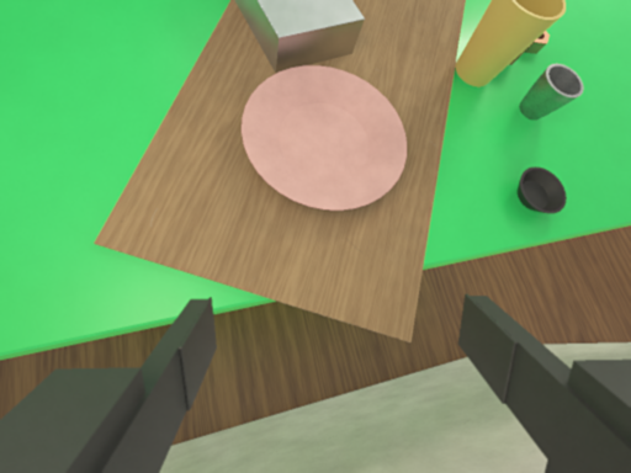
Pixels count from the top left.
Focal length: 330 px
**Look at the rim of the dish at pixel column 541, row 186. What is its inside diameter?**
~5.0 centimetres

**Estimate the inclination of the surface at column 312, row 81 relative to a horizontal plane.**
~20°

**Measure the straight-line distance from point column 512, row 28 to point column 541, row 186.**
~16.7 centimetres

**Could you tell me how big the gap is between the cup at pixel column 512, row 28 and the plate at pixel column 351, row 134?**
~12.3 centimetres

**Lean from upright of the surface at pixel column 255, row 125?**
~70°

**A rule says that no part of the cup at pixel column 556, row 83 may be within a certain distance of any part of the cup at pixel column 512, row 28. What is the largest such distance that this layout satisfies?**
~3.4 centimetres

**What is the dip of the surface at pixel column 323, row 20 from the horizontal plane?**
~1°

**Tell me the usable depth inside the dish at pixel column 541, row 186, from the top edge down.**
~1.2 centimetres

